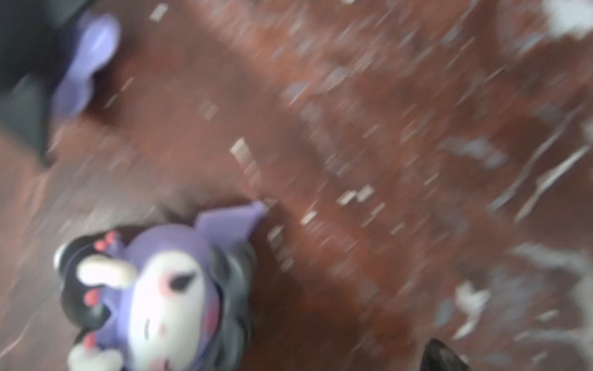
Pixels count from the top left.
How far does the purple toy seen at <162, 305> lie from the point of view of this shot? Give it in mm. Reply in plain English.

The purple toy seen at <162, 305> is at a depth of 64 millimeters.

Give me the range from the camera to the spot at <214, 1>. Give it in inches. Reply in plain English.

In this image, the depth of the spot at <214, 1> is roughly 4 inches.

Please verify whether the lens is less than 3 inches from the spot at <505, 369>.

No

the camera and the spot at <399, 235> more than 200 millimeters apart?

No

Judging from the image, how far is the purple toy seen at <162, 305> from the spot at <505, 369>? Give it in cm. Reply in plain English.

Going straight from the purple toy seen at <162, 305> to the spot at <505, 369> covers 12 centimeters.

